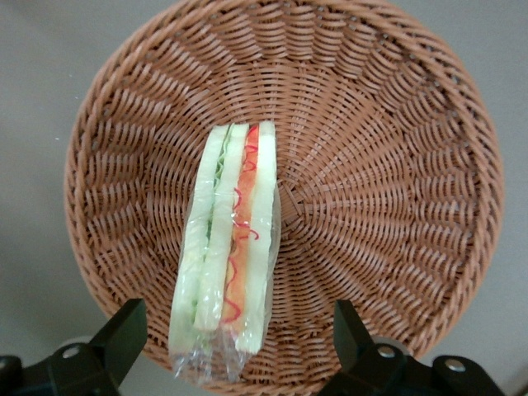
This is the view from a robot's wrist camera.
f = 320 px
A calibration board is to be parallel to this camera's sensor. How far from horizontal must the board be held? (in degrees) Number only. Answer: 12
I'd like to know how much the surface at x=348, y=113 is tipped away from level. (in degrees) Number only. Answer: 8
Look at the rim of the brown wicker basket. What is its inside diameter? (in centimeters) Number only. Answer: 27.3
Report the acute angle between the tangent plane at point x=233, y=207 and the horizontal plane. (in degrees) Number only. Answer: 40
